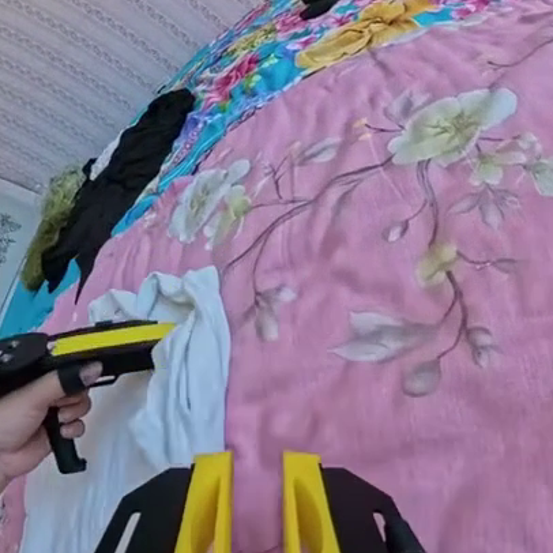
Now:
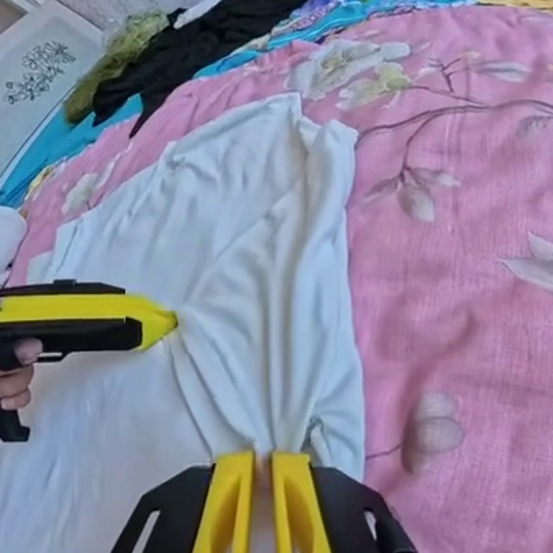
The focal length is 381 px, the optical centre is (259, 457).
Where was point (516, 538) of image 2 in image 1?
out of view
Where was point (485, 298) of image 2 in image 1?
[324, 391]
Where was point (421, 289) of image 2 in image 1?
[278, 401]
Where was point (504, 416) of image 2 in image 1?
hidden
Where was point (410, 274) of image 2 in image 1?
[269, 391]
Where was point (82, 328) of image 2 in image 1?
moved
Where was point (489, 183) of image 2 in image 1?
[316, 280]
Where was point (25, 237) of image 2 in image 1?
hidden
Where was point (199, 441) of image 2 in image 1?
out of view
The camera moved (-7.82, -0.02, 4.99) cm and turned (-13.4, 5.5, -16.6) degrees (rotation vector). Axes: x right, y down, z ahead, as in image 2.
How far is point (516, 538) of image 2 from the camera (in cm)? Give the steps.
Same point in image 1: out of view, so can't triangulate
Estimated depth ≈ 13.0 cm
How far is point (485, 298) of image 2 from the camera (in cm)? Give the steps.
Same point in image 1: (324, 391)
Lens distortion: too large to triangulate
Estimated depth ≈ 16.0 cm
